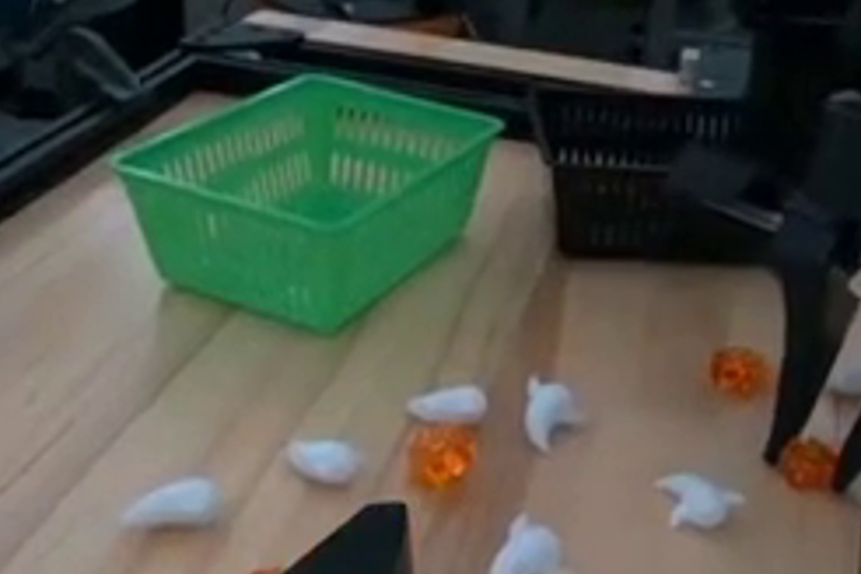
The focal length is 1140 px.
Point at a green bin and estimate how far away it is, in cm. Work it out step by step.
Location: (358, 218)
Endpoints: (123, 152), (452, 237)
Apparent size = √((452 - 123)² + (237 - 152)²) = 340 px
Physical size ≈ 14.5 cm
Depth = focal length × physical size / apparent size = 1140 × 14.5 / 340 = 48.6 cm
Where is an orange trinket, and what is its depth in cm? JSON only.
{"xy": [442, 446], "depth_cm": 41.0}
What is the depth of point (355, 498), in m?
0.387
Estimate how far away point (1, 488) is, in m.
0.370
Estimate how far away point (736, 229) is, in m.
0.557
